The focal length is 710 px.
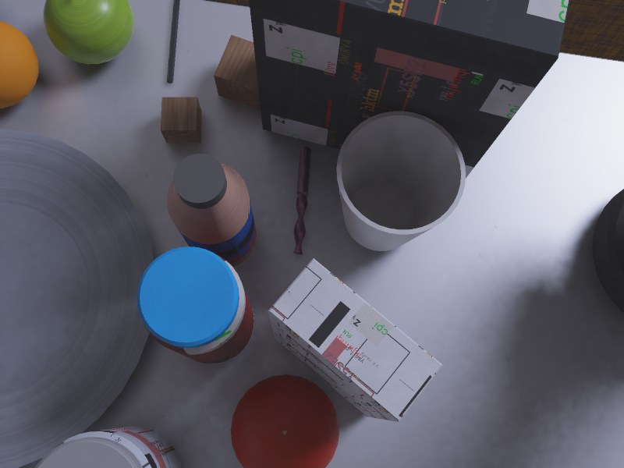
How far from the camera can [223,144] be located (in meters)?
0.570

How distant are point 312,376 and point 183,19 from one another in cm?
31.2

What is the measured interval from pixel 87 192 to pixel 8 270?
83 millimetres

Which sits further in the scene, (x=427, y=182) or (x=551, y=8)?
(x=427, y=182)

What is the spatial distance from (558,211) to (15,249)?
42.4 centimetres

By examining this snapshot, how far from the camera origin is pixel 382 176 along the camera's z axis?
55.2 centimetres

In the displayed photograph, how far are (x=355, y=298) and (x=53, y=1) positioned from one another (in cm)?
33.8

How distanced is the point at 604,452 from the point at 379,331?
0.845 feet

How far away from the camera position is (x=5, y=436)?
500 millimetres

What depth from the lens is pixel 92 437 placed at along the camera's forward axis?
0.412m

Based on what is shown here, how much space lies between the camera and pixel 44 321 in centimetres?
52.9

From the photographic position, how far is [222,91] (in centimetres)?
56.8

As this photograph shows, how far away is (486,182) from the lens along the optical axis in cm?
56.8

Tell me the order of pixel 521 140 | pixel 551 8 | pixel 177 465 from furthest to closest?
pixel 521 140 > pixel 177 465 > pixel 551 8

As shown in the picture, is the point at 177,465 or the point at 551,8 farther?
the point at 177,465

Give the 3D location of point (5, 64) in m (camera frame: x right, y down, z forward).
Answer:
(-0.225, -0.125, 0.522)

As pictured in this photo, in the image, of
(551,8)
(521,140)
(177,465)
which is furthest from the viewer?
(521,140)

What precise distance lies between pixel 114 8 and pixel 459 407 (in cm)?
39.5

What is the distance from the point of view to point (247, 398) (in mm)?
475

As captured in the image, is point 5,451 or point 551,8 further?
point 5,451

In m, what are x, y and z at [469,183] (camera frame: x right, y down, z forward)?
(0.126, -0.040, 0.568)

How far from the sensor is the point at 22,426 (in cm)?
50.3

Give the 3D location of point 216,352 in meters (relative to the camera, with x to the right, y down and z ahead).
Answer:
(-0.060, 0.074, 0.443)
